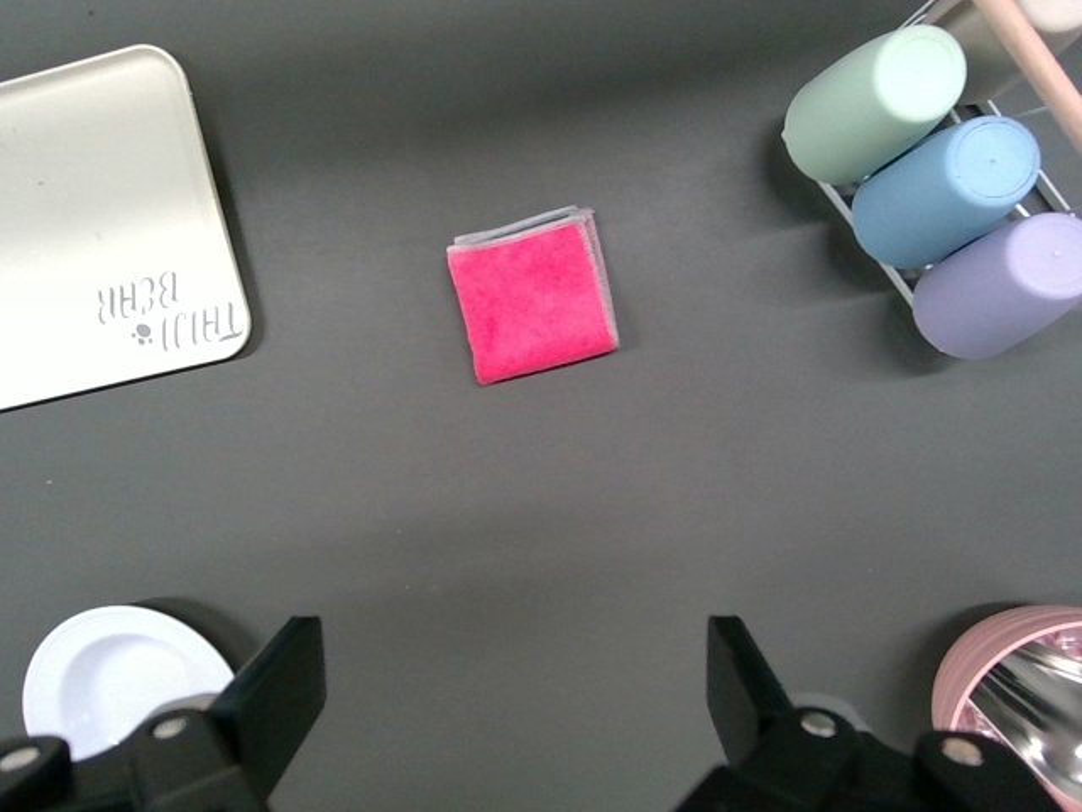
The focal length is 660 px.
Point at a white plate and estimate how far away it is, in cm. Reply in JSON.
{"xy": [122, 288], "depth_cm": 58.0}
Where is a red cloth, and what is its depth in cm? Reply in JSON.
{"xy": [531, 286], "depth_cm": 53.0}
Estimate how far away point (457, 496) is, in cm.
57.8
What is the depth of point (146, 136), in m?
0.559
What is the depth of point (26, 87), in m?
0.562
